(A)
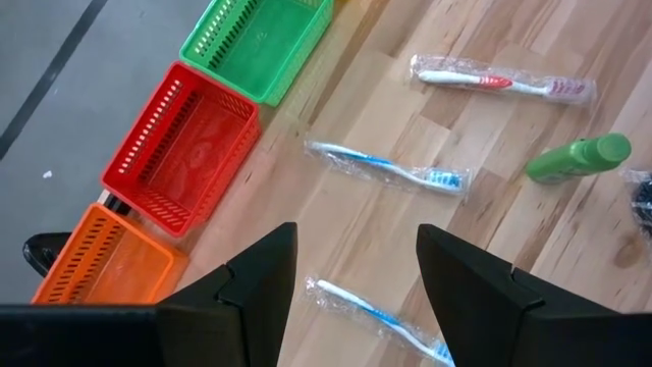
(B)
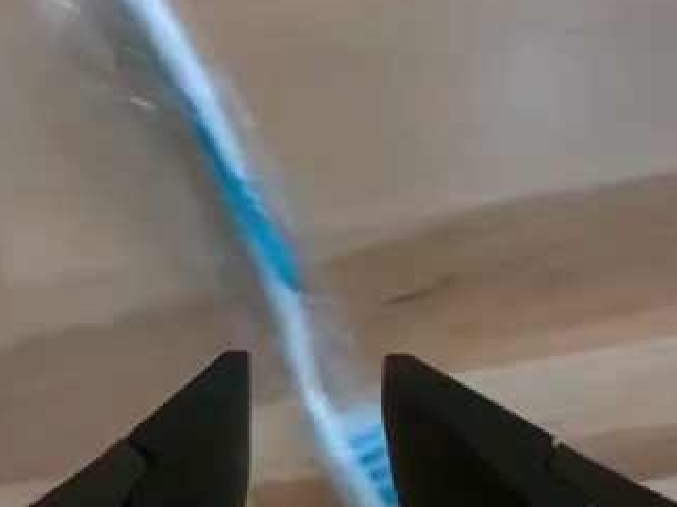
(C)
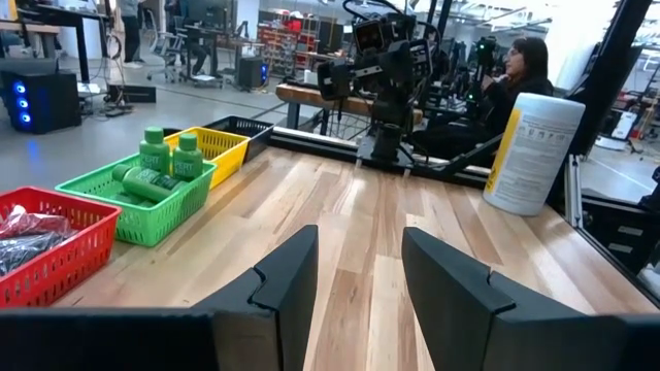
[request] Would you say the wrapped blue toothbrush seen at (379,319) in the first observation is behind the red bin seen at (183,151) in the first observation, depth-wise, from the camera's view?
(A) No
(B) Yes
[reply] (A)
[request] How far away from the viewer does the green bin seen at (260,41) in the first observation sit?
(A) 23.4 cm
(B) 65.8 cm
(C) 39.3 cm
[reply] (C)
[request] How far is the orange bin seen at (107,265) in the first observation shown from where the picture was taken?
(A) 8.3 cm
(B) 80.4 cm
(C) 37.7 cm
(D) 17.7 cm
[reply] (C)
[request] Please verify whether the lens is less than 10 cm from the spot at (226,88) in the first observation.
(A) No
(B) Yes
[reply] (A)
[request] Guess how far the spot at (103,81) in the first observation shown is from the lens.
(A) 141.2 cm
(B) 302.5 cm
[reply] (A)
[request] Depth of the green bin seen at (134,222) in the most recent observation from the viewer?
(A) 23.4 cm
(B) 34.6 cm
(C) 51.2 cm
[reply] (B)
